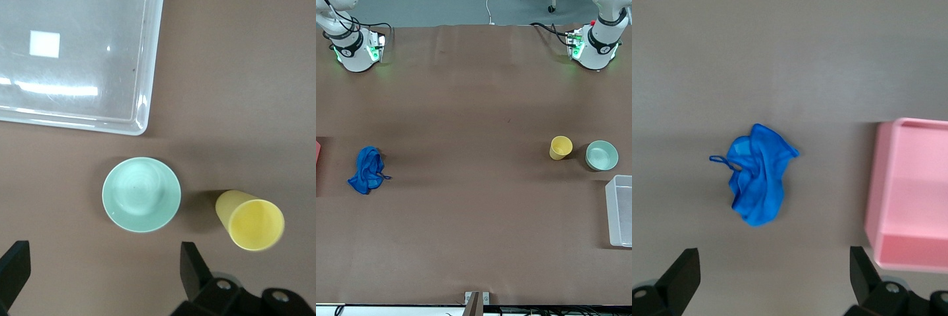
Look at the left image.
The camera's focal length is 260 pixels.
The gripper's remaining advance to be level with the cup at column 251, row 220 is 23 centimetres.
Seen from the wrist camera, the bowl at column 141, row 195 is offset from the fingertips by 4 centimetres to the right.
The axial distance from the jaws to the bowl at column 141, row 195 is 27 centimetres.
